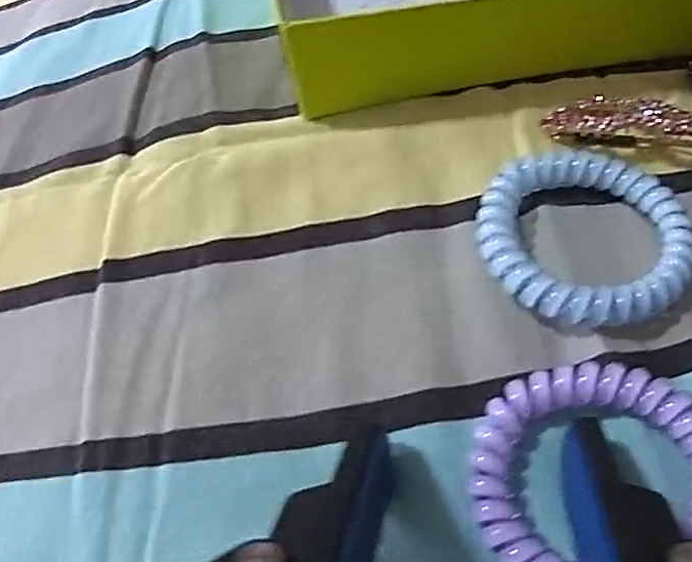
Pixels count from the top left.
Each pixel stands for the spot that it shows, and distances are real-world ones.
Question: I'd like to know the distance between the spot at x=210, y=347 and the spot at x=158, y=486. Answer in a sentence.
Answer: distance from the spot at x=210, y=347 to the spot at x=158, y=486 is roughly 3.6 cm

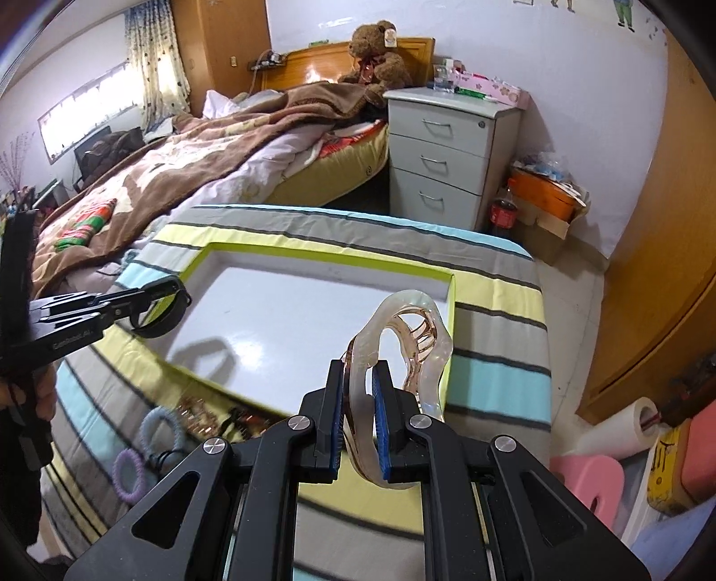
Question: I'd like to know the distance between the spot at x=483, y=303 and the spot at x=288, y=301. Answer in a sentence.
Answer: distance from the spot at x=483, y=303 to the spot at x=288, y=301 is roughly 19.3 cm

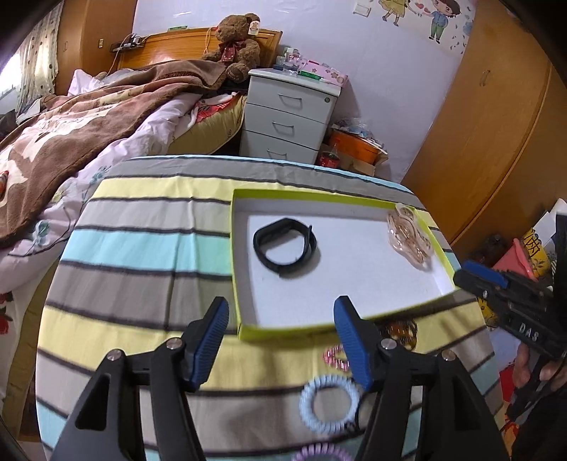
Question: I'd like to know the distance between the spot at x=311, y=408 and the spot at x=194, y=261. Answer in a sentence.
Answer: distance from the spot at x=311, y=408 to the spot at x=194, y=261 is roughly 16.5 cm

